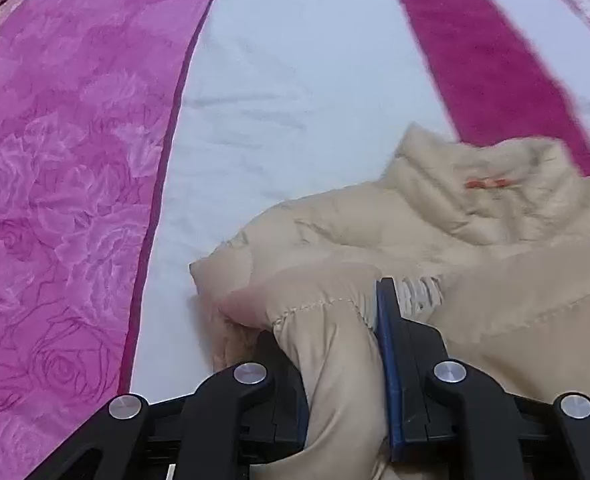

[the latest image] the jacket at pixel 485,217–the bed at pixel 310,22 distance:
352 mm
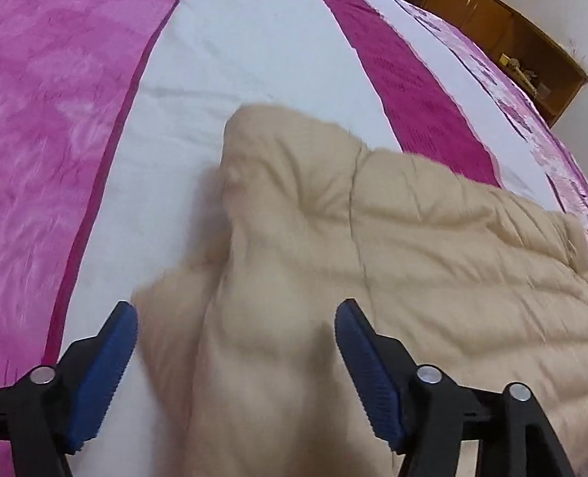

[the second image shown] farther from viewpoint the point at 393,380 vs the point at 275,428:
the point at 275,428
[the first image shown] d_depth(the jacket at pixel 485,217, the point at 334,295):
189 mm
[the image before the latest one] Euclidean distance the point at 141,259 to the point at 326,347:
245 mm
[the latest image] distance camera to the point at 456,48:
860 mm
